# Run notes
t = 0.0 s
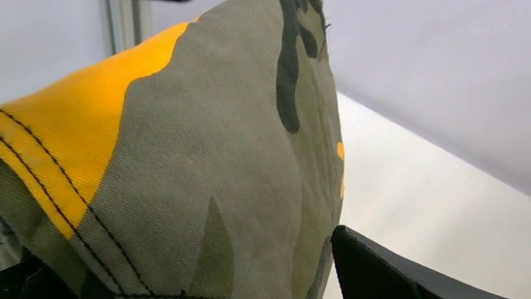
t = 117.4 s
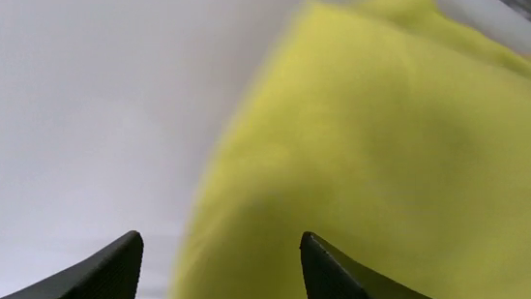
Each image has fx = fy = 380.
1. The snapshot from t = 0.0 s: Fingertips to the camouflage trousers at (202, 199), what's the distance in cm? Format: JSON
{"answer_cm": 2.3}
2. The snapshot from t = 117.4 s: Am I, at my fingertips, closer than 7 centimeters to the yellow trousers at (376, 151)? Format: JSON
{"answer": false}
